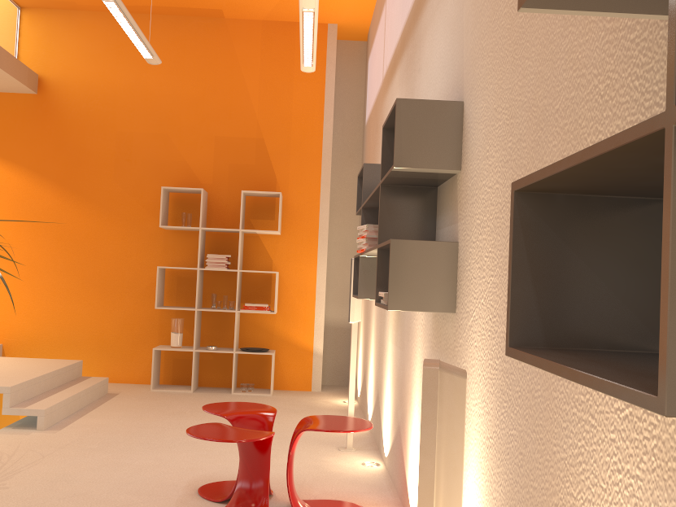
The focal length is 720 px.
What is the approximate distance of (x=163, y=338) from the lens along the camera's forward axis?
24.3ft

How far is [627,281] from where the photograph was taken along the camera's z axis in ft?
3.61

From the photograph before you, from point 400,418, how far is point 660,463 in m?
2.93

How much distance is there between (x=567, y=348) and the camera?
1091 millimetres

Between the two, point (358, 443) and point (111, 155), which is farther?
point (111, 155)

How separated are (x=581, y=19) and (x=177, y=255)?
6.30 m

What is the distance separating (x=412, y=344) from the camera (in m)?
3.70

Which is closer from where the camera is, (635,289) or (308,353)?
(635,289)

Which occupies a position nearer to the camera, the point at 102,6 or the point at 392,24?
the point at 392,24

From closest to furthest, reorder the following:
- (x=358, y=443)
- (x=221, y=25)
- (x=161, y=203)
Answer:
1. (x=358, y=443)
2. (x=161, y=203)
3. (x=221, y=25)

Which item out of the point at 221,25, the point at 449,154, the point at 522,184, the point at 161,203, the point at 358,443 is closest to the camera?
the point at 522,184

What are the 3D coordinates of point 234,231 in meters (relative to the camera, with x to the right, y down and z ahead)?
(-1.04, -0.22, 7.22)

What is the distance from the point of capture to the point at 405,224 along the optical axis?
3154 mm

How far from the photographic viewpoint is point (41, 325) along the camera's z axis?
735cm

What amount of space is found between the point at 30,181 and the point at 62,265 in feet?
3.05

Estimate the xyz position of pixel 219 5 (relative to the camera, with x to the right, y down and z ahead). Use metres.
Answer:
(-1.19, -2.48, 7.19)

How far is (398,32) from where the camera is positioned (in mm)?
4969

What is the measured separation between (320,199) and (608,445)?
631 cm

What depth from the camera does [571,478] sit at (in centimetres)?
148

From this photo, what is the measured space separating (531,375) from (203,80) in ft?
21.0

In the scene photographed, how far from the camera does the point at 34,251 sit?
7371 mm

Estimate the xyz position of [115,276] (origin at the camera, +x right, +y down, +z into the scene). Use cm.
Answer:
(-229, 24, 740)

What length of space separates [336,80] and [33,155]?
333 centimetres
